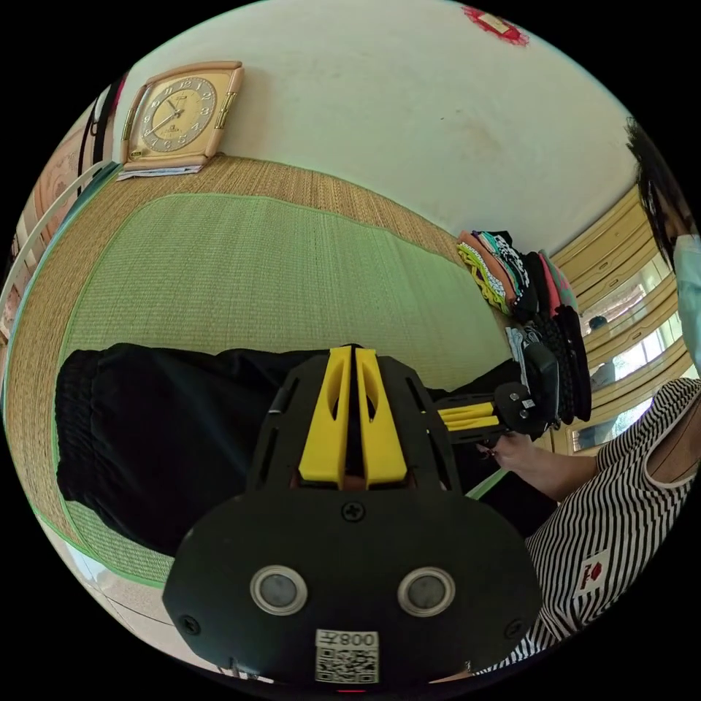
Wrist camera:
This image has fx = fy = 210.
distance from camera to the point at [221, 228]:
352 millimetres
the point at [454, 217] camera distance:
897 millimetres
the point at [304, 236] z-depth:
449 millimetres
